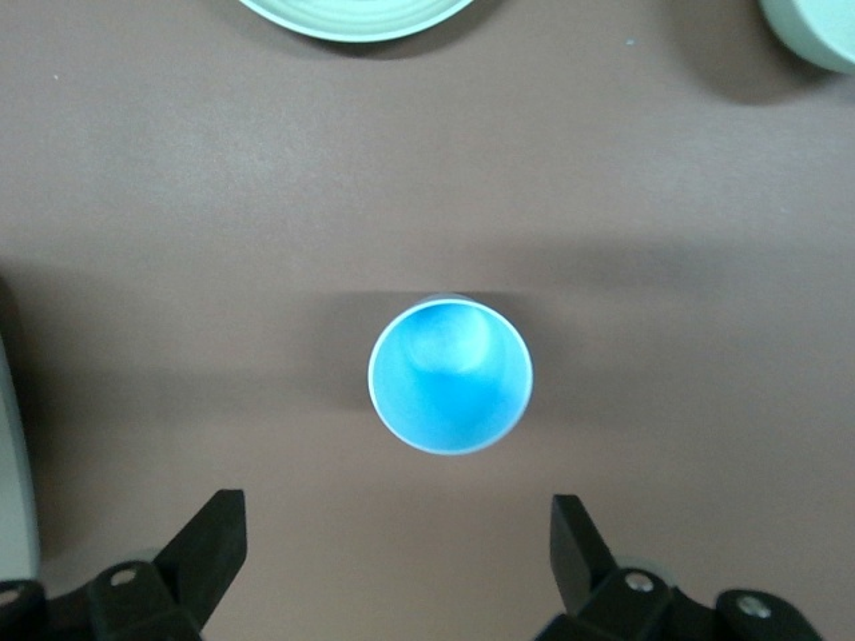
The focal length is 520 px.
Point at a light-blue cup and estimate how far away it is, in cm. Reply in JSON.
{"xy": [449, 366], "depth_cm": 32.7}
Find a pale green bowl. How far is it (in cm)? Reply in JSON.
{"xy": [342, 20], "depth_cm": 27.5}
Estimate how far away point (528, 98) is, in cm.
29.4
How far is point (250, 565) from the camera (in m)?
0.361
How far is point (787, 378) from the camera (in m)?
0.331
